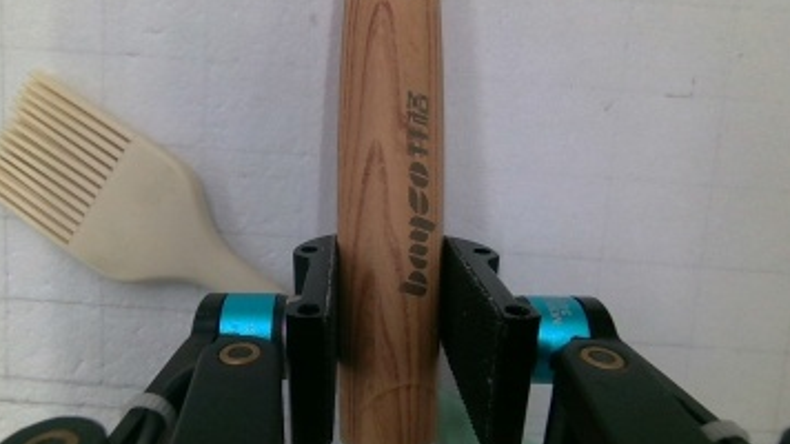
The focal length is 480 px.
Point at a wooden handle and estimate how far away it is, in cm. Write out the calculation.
Position in the image: (391, 65)
Edges: (338, 230), (440, 230)
Size in the image = 440 - 338 = 102 px
Physical size ≈ 1.8 cm
Distance = focal length × physical size / size in the image = 480 × 1.8 / 102 = 8.5 cm
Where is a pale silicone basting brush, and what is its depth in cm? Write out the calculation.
Position in the image: (107, 194)
Edges: (97, 271), (171, 158)
Size in the image = √((171 - 97)² + (271 - 158)²) = 135 px
Physical size ≈ 3.1 cm
Distance = focal length × physical size / size in the image = 480 × 3.1 / 135 = 11.0 cm
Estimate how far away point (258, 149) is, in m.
0.111
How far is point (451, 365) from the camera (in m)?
0.086
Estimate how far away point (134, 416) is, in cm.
6.2
